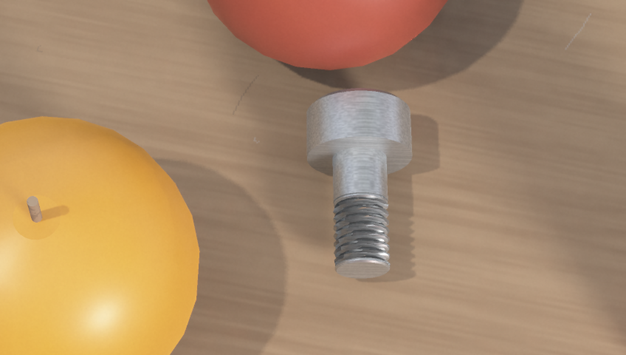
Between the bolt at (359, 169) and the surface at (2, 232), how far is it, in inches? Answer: 4.3
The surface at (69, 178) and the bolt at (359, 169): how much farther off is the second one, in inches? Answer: 2.3
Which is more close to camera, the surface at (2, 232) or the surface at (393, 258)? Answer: surface at (2, 232)
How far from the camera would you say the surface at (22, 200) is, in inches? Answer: 11.6
